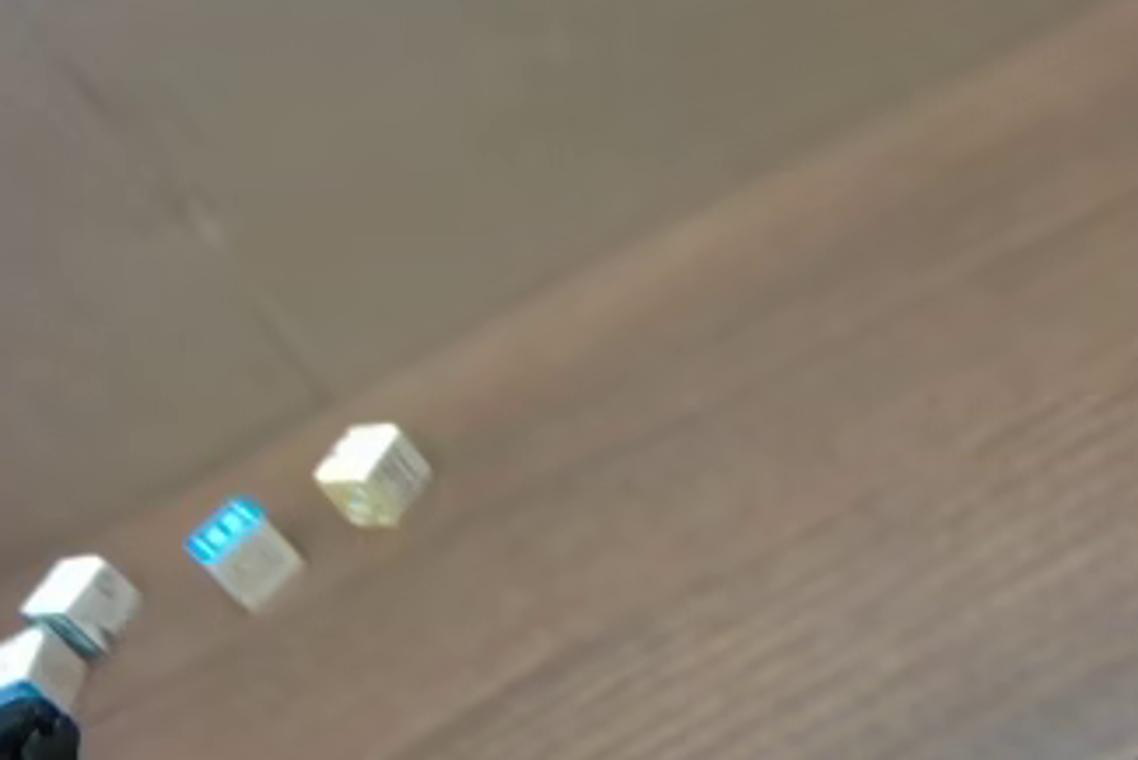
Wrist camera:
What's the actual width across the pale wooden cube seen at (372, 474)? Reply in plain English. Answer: Probably around 3.9 centimeters.
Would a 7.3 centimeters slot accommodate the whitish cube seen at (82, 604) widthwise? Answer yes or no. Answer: Yes.
